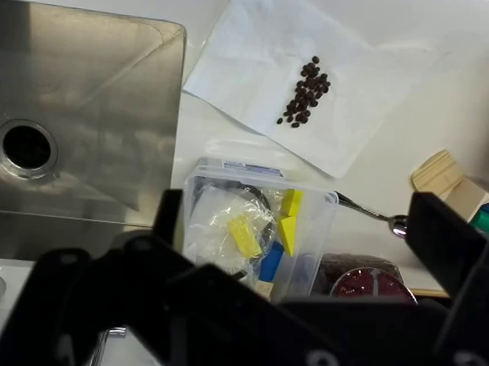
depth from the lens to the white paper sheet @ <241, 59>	22.2in
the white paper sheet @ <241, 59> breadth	7.1in
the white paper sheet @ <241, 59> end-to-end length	10.9in
